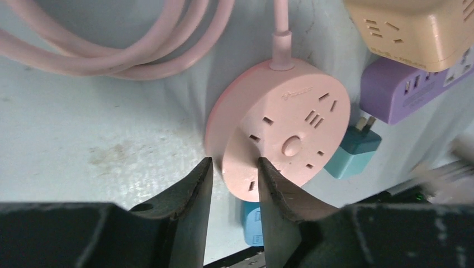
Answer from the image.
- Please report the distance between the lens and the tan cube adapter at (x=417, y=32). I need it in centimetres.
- 12.1 cm
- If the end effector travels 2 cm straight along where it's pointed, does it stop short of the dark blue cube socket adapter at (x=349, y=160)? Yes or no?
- yes
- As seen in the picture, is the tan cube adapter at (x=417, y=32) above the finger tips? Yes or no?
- yes
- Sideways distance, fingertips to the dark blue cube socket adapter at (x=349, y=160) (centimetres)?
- right by 10.1 cm
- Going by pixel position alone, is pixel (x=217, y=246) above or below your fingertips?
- below
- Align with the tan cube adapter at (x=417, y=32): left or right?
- right
